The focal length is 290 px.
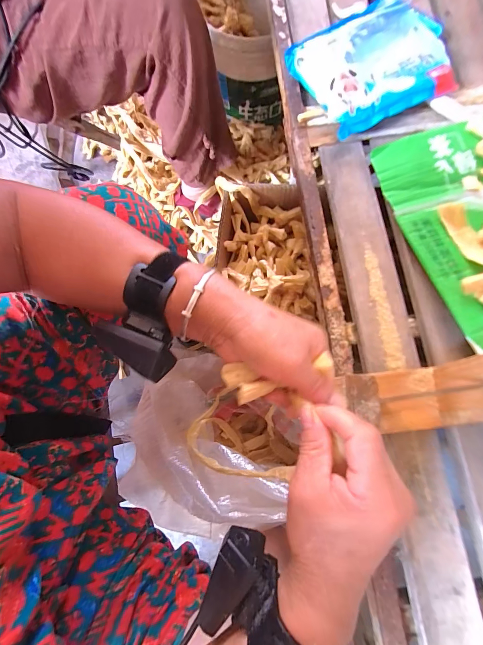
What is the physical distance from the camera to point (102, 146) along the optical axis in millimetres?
863

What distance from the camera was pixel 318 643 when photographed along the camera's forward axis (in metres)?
0.150

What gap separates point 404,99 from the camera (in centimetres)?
37.9

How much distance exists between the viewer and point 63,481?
0.967ft

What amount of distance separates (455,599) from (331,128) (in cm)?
56.1

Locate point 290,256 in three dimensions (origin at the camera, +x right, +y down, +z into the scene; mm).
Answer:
(86, -111, 503)

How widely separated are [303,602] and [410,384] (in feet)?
0.683

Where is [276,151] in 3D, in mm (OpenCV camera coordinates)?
(88, -419, 738)

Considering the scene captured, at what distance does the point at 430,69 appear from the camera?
1.295 feet

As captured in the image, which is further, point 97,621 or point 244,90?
point 244,90

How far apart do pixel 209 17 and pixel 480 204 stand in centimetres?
66.8

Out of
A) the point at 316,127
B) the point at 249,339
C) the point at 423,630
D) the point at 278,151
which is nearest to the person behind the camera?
the point at 249,339

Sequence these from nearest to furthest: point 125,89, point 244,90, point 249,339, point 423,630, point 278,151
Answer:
point 249,339
point 423,630
point 125,89
point 244,90
point 278,151

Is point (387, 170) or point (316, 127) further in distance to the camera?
point (316, 127)

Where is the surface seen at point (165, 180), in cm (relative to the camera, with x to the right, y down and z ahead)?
(-19.4, -36.2, 77.9)

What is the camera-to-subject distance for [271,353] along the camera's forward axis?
20.7 cm

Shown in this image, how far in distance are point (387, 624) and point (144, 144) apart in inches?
38.46

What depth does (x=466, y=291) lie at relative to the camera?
11.90 inches

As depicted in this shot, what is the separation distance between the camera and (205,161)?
0.601 metres

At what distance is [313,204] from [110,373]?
14.14 inches

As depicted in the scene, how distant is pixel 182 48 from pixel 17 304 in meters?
0.388

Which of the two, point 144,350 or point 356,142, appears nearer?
point 144,350

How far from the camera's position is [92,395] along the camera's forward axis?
374 mm
